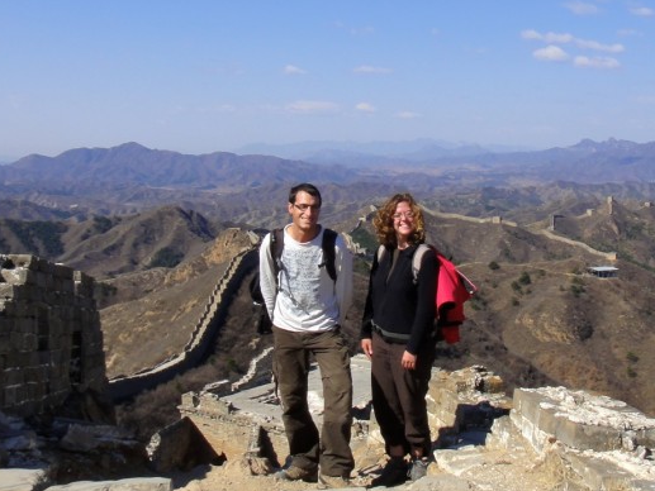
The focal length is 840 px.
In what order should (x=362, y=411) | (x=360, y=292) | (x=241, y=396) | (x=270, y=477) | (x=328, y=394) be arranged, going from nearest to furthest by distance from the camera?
(x=328, y=394) < (x=270, y=477) < (x=362, y=411) < (x=241, y=396) < (x=360, y=292)

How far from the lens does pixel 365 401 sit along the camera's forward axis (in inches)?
603

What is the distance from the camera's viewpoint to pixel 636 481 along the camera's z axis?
517 cm

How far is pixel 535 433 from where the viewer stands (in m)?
6.88

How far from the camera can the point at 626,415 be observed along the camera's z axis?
258 inches

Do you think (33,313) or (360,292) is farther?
(360,292)

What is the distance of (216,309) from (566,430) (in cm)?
3040

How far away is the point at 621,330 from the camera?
4770cm

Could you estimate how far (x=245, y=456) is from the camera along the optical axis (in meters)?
10.1

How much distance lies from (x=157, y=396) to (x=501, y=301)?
31181mm

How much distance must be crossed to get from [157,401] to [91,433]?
18.6 metres

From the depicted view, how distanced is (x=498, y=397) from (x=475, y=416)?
613mm

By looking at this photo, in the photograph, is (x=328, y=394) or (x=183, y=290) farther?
(x=183, y=290)

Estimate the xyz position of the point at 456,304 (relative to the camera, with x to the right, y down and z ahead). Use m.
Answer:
(0.95, 0.43, 6.12)

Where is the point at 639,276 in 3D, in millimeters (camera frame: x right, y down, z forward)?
(25334, 2571, 66857)

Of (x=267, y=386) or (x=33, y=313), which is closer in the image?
(x=33, y=313)

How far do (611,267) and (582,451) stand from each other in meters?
64.0

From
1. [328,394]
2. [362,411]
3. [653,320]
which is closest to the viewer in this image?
[328,394]

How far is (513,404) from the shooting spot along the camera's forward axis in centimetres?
788

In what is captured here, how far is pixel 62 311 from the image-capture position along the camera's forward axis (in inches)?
360

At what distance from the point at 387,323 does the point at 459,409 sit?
8.53 feet

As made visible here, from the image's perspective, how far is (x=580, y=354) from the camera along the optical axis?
146 ft

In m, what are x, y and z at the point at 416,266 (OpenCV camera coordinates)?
(0.64, 0.15, 6.03)
